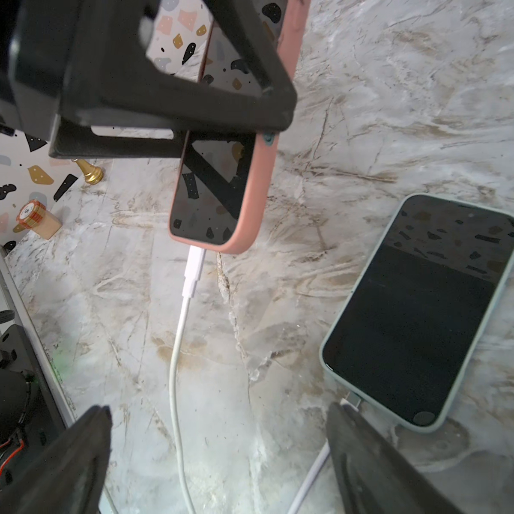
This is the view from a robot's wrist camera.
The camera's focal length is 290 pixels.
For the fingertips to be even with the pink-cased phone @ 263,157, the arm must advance 5.4 centimetres.
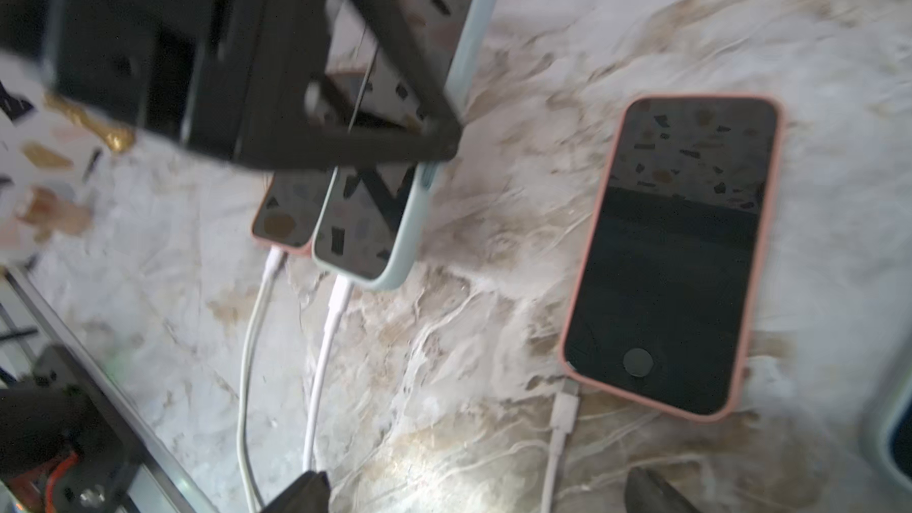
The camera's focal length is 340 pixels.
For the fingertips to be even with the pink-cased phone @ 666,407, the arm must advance 4.7 centimetres.
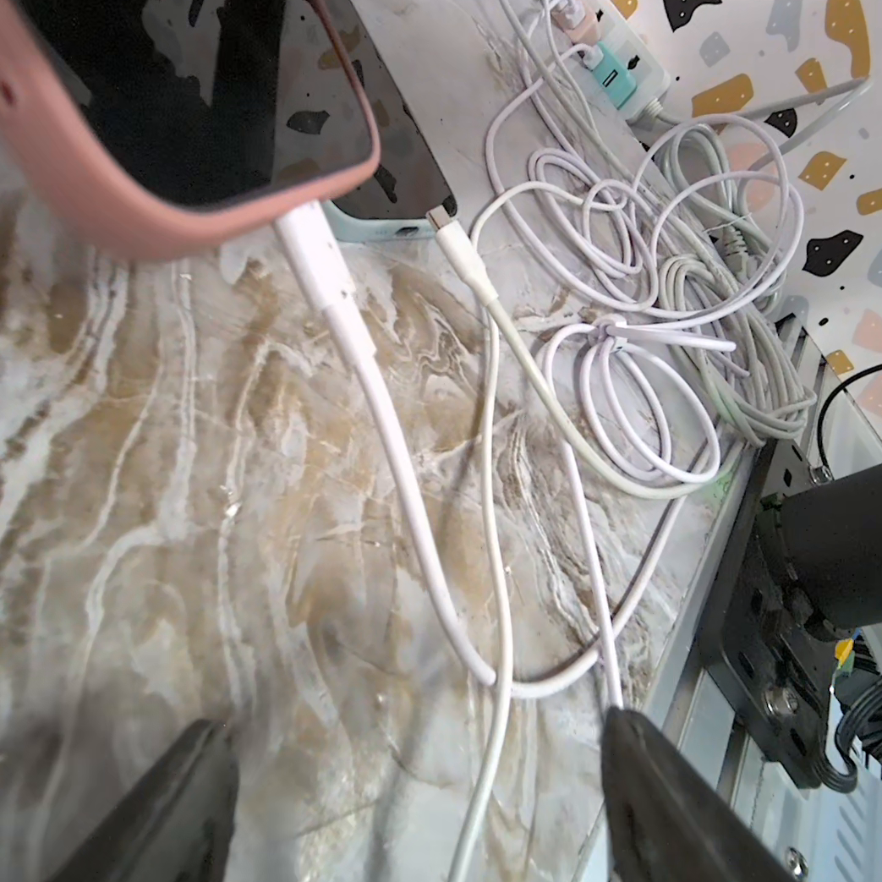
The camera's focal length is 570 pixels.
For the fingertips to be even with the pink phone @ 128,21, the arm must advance 1.7 centimetres.
